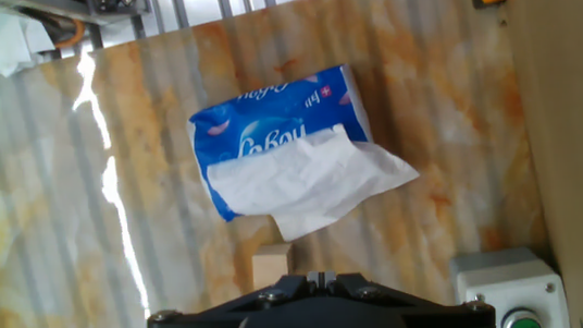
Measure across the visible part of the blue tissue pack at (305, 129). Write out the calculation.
True span ≈ 14.1 cm
Opposite edges: (201, 171), (362, 107)
Span in pixels = √((362 - 201)² + (171 - 107)²) = 173 px
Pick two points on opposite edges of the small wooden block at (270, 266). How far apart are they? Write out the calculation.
True span ≈ 3.4 cm
Opposite edges: (252, 268), (292, 264)
Span in pixels = √((292 - 252)² + (268 - 264)²) = 40 px
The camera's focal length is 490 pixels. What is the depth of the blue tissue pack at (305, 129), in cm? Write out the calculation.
Depth = focal length · true span / span in pixels = 490 · 14.1 / 173 = 39.9 cm
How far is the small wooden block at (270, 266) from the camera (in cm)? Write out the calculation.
Depth = focal length · true span / span in pixels = 490 · 3.4 / 40 = 41.6 cm
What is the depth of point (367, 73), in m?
0.43
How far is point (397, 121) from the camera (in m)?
0.43
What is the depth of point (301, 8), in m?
0.43
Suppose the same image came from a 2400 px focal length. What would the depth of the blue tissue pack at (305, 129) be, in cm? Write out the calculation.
Depth = focal length · true span / span in pixels = 2400 · 14.1 / 173 = 195.6 cm
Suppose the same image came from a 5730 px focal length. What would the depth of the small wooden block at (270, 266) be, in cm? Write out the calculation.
Depth = focal length · true span / span in pixels = 5730 · 3.4 / 40 = 487.1 cm
